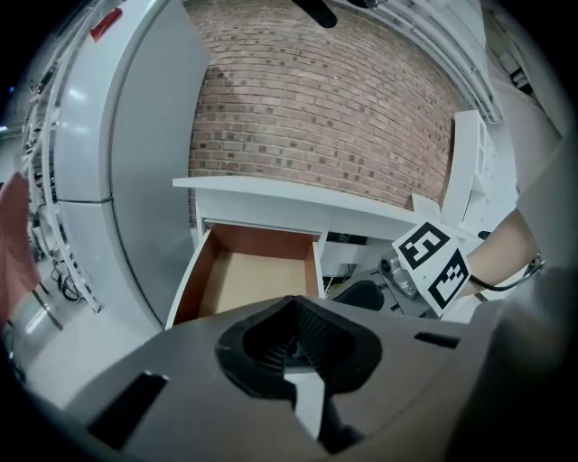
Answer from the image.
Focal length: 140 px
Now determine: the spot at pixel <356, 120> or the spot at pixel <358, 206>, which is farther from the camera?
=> Looks like the spot at pixel <356, 120>.
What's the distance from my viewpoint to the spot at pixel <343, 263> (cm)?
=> Roughly 105.1 centimetres from the viewpoint.
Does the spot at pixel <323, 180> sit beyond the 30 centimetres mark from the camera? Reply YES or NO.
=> YES
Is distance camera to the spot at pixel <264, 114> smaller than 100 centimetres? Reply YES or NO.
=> YES
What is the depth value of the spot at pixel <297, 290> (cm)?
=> Approximately 36.3 centimetres.
